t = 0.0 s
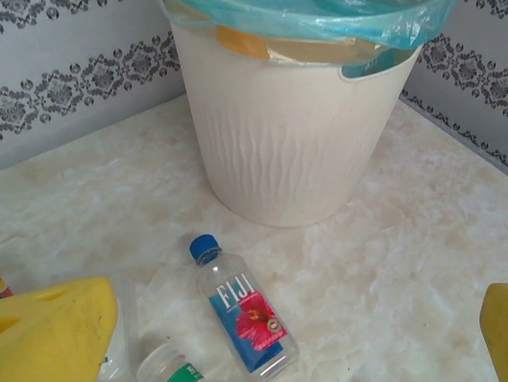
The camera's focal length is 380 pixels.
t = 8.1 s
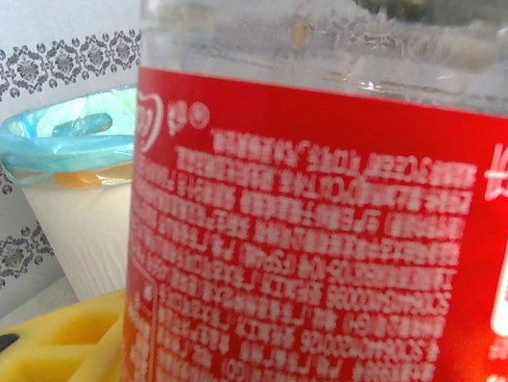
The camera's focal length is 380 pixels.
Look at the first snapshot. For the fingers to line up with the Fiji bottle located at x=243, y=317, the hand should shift 5 cm left.
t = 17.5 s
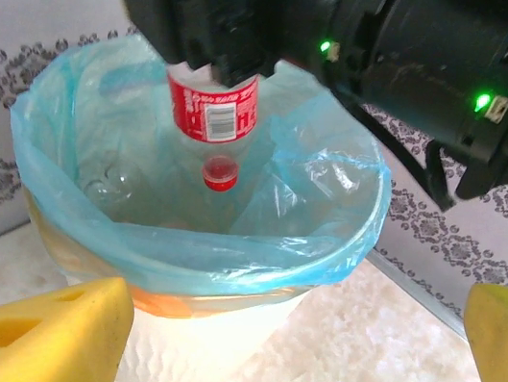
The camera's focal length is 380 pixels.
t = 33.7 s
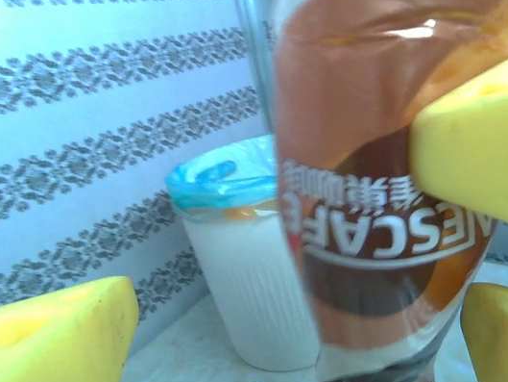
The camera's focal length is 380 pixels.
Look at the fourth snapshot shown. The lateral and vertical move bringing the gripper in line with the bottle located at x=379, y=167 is 1 cm right and 4 cm up.
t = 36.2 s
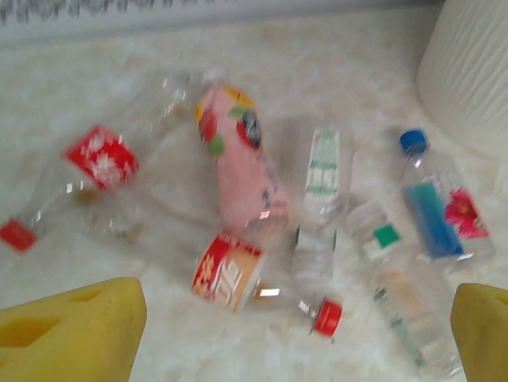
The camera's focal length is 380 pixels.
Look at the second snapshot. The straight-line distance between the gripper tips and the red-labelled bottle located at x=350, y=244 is 5 cm.
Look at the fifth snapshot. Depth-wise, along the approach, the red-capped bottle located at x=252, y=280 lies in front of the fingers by 17 cm.
